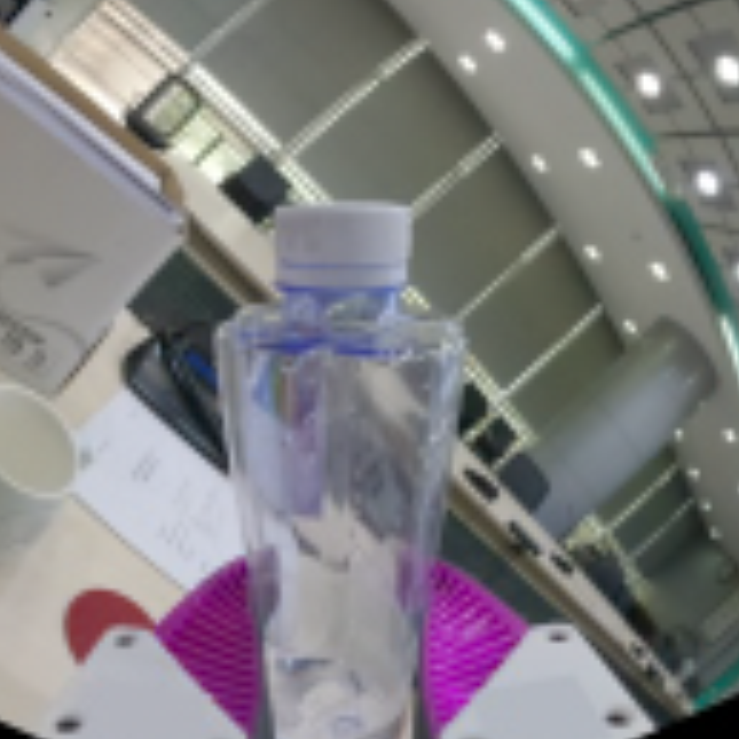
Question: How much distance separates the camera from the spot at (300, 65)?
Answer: About 4.23 metres.

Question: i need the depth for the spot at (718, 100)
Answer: 1.76 metres, roughly.

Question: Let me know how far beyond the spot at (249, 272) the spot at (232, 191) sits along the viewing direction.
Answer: That's about 2.49 metres.

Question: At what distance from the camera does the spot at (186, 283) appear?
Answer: About 2.95 metres from the camera.

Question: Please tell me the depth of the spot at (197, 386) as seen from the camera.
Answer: Approximately 0.64 metres.

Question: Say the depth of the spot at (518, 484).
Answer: The depth is 3.59 metres.

